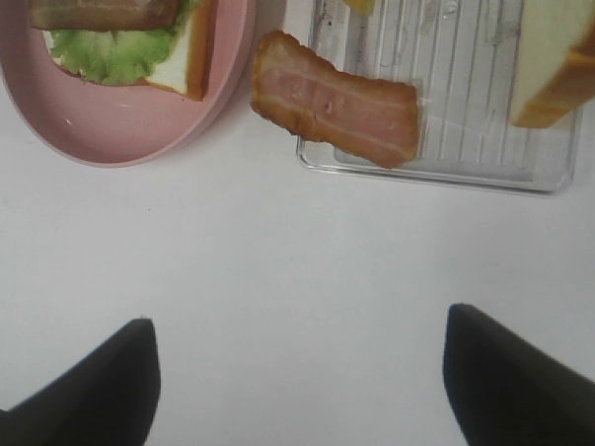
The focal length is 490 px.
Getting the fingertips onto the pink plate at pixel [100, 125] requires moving 14 cm left, 1 cm up and 28 cm forward.
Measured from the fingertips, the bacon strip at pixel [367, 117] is 20 cm away.
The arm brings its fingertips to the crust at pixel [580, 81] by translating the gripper 11 cm right, 6 cm up and 10 cm forward.
